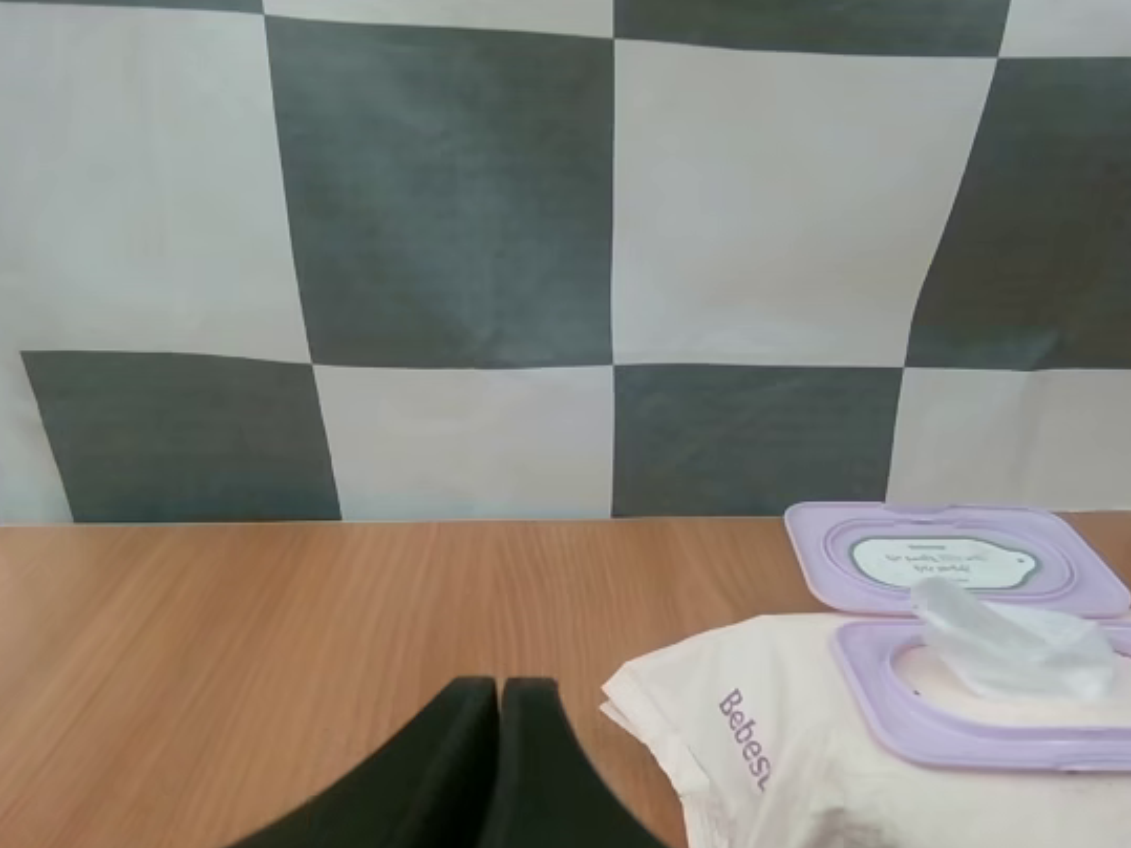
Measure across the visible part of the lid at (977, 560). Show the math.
Physical size ≈ 11.3 cm
Endpoints: (799, 556), (1107, 564)
Apparent size = √((1107 - 799)² + (564 - 556)²) = 308 px
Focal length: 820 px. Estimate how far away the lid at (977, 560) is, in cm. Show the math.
Distance = focal length · physical size / apparent size = 820 · 11.3 / 308 = 30.1 cm
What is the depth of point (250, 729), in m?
0.32
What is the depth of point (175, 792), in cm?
28.9
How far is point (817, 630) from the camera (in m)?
0.27
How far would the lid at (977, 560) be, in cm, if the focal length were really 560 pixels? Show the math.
Distance = focal length · physical size / apparent size = 560 · 11.3 / 308 = 20.5 cm
